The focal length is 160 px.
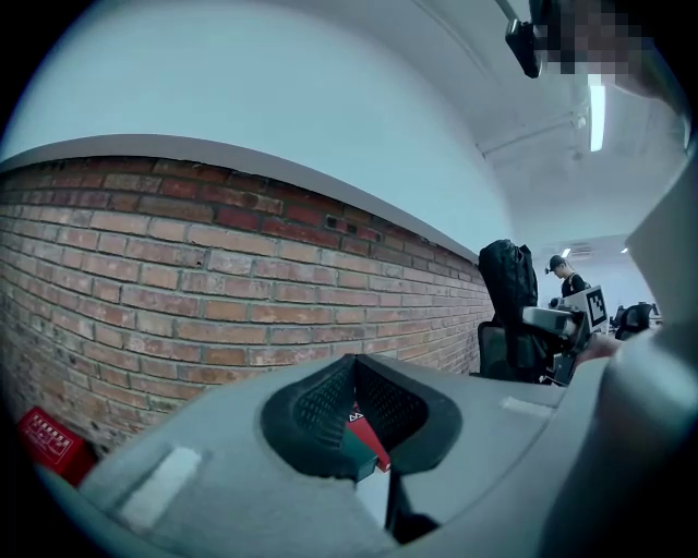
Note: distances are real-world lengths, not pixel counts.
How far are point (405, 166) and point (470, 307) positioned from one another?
3.595ft

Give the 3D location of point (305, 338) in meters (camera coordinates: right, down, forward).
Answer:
(-0.129, 0.177, 0.450)

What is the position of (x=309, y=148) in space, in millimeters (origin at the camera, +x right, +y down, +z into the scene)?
(-98, -304, 325)

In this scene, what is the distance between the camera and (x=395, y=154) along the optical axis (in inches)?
18.64

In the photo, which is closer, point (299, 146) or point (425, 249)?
point (299, 146)

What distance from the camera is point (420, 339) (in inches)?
28.37

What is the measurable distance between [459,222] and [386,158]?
498mm

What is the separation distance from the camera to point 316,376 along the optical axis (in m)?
0.072

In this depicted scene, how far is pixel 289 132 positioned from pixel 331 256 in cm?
35.4

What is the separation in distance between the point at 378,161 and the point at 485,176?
53.58 inches

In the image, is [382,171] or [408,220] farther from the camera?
[408,220]

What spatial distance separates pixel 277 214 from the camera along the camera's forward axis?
42.2cm

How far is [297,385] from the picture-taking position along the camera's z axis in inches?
2.50

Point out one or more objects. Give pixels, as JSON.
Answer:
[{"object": "red book", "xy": [362, 436]}, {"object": "black jacket", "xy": [509, 286]}]

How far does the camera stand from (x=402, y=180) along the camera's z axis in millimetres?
485

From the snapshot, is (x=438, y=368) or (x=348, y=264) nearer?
(x=348, y=264)

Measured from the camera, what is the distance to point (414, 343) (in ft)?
2.297

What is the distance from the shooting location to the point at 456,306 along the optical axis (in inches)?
36.39
